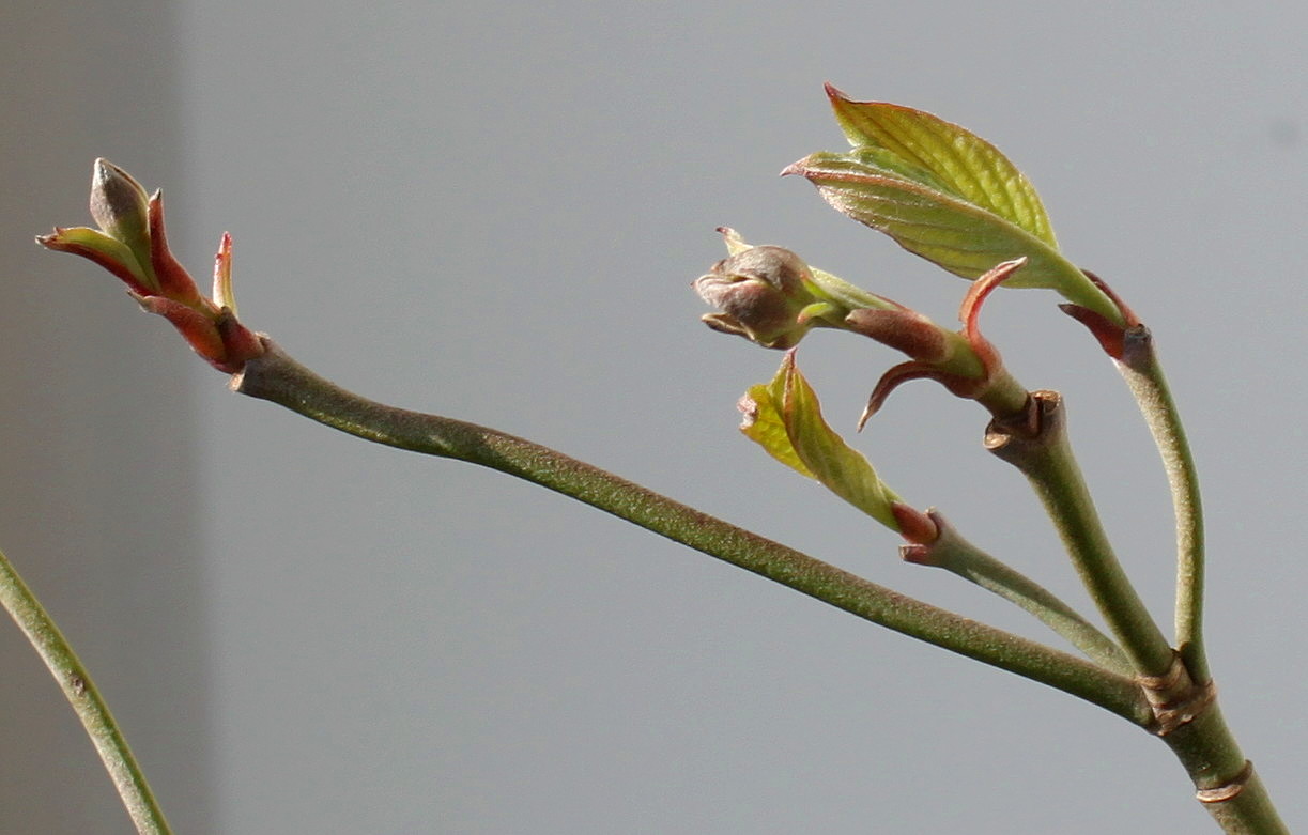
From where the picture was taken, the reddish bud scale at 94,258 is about 12 centimeters away.
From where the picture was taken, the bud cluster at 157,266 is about 13 centimeters away.
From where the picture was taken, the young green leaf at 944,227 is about 13 centimeters away.
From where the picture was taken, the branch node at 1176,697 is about 13 centimeters away.
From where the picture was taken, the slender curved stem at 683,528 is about 13 centimeters away.
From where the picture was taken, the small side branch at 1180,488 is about 13 centimeters away.
